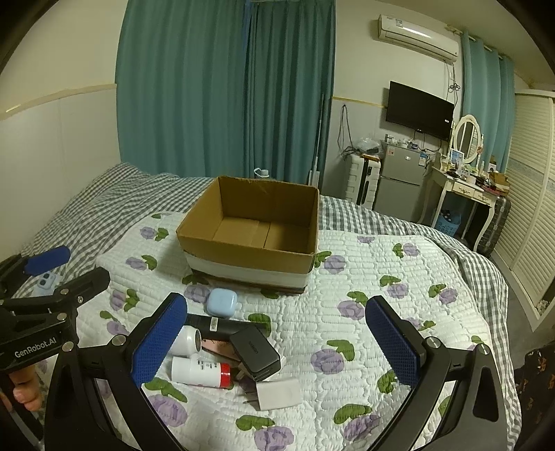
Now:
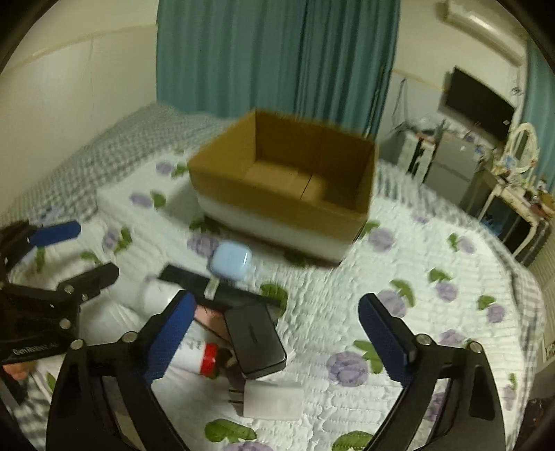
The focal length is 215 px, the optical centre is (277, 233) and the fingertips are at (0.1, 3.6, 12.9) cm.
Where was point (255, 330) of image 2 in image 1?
[254, 344]
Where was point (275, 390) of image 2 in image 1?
[279, 383]
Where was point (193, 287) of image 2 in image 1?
[199, 324]
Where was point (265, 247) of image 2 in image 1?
[245, 288]
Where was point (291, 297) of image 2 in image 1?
[273, 320]
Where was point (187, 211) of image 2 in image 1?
[177, 269]
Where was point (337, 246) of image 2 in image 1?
[300, 277]
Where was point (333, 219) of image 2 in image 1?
[293, 257]
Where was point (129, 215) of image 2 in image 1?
[131, 278]
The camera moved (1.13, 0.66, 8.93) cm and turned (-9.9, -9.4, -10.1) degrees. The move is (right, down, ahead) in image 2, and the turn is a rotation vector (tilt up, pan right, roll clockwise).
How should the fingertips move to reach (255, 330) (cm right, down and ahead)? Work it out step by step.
Match in image 1: (254, 344)
Lens distortion: too large to triangulate
Estimated depth ~ 17.2 cm
Right of the camera ~ -1.9 cm
Down from the camera ~ 8.5 cm
Offset = (right, down, depth) - fingertips = (-1.9, 8.5, 17.2) - (0.1, 3.6, 12.9) = (-2.0, 4.9, 4.3) cm
Between the fingers? no
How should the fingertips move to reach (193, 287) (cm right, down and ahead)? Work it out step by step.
Match in image 1: (199, 324)
Lens distortion: too large to triangulate
Estimated depth ~ 22.3 cm
Right of the camera ~ -9.4 cm
Down from the camera ~ 6.0 cm
Offset = (right, down, depth) - fingertips = (-9.4, 6.0, 22.3) - (0.1, 3.6, 12.9) = (-9.5, 2.4, 9.4) cm
Between the fingers? no
